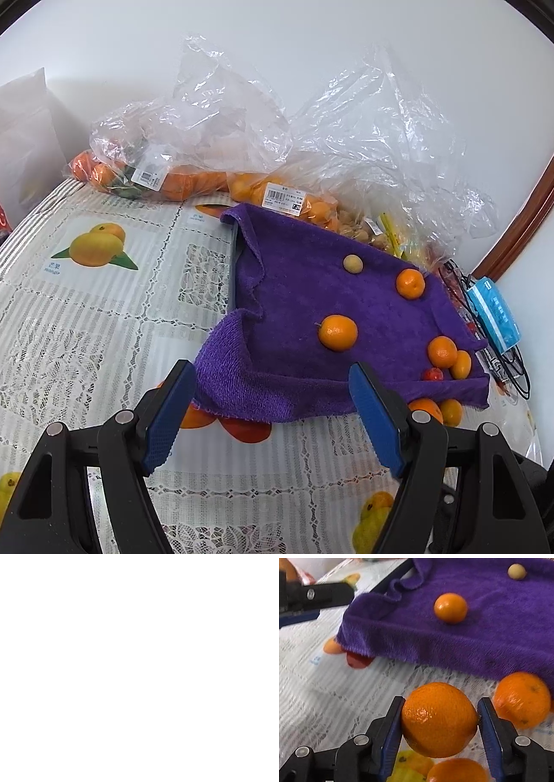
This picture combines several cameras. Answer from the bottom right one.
Query: quick check: the pale round fruit at pixel (516, 572) or the purple towel at pixel (504, 624) closer to cam? Answer in a sentence.
Result: Comparing the pale round fruit at pixel (516, 572) with the purple towel at pixel (504, 624), the nearer to the camera is the purple towel.
Query: Tell me: the spot at (416, 604) or the spot at (305, 726), which is nearer the camera? Answer in a sentence.
Result: Of the spot at (416, 604) and the spot at (305, 726), the shallower in depth is the spot at (305, 726).
Query: Estimate the camera's range to the spot at (331, 709). [mm] Answer in a sentence.
Result: The camera's distance to the spot at (331, 709) comes out to 177 mm.
Query: what depth is the spot at (512, 741) at
[mm] Answer in a sentence.
Result: In camera coordinates, the spot at (512, 741) has a depth of 74 mm.
